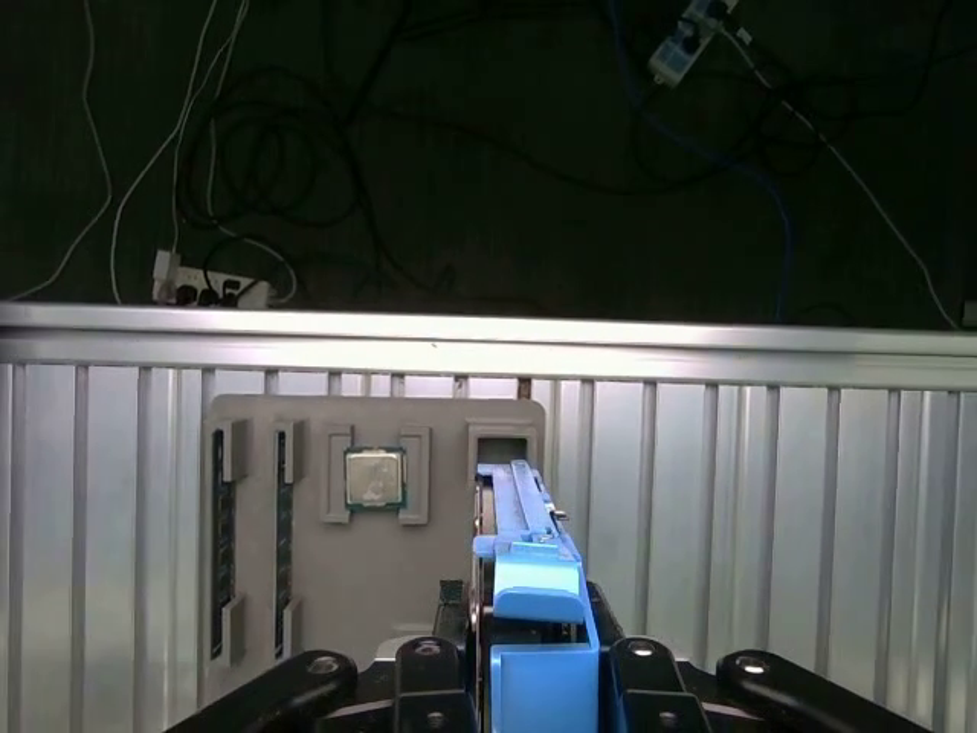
Question: Which direction, right or left from the camera's perspective, does the disk travel if someone pushes it directly toward the processor chip at x=374, y=480?
Answer: left

Question: In which direction, rightward or leftward from the camera, would a sideways sweep of the disk bring it into contact with the processor chip at x=374, y=480?
Answer: leftward

